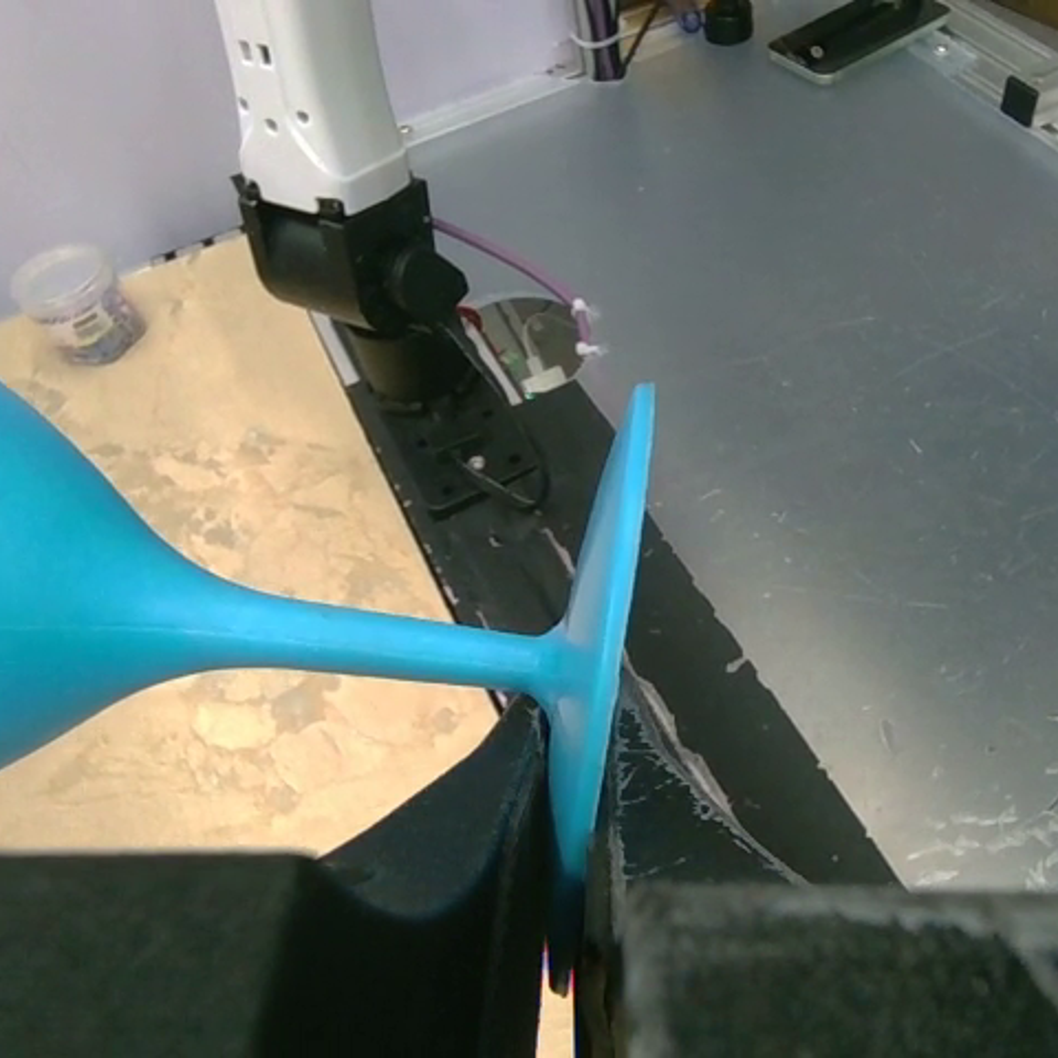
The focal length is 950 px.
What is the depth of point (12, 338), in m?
0.65
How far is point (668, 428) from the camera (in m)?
0.53
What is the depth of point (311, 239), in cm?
43.8
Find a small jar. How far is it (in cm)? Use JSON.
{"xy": [76, 305], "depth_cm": 59.3}
